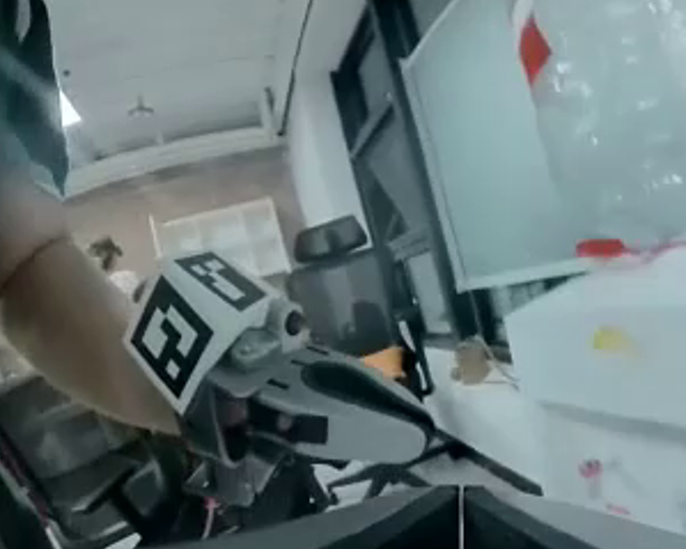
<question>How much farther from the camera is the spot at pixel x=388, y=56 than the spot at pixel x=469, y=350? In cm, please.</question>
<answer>35</answer>
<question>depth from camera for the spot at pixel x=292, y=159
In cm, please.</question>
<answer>329</answer>
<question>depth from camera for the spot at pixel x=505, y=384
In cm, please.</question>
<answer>120</answer>
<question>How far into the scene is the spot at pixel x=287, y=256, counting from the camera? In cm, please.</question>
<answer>329</answer>
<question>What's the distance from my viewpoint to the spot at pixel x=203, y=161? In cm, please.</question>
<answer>331</answer>
